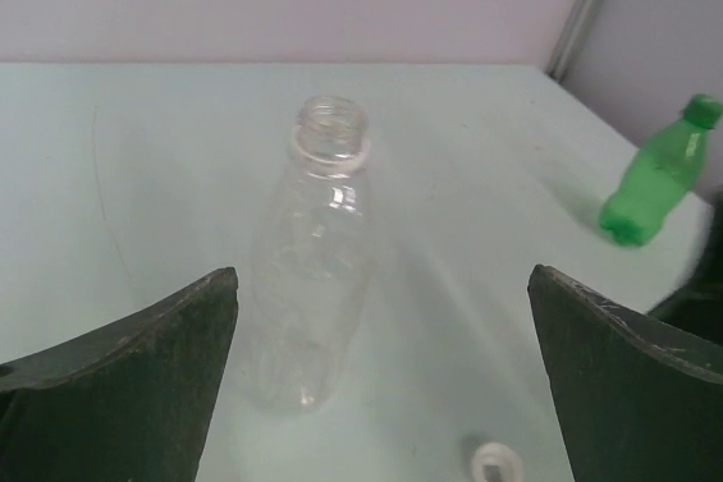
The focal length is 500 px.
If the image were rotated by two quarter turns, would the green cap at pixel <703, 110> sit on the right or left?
left
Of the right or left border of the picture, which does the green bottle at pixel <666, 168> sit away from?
left
